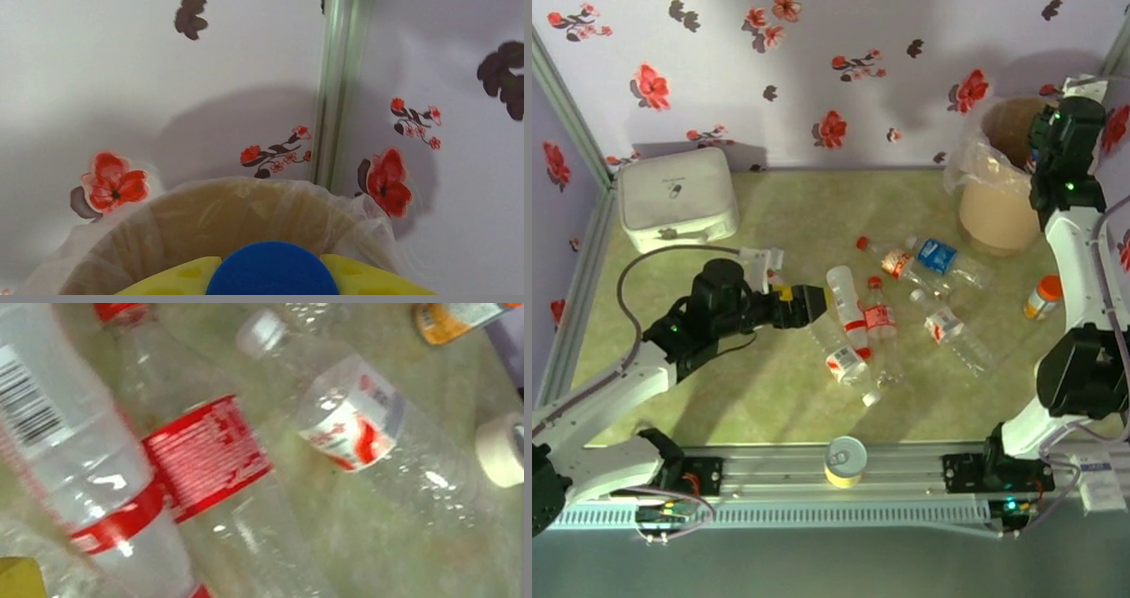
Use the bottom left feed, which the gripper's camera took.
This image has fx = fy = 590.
> Gripper pointing at the red-label bottle @ x=201, y=458 with under 5cm of offset from its axis?
No
> How far does the hand need to go straight ahead to be even with the red-label bottle @ x=201, y=458?
About 16.0cm
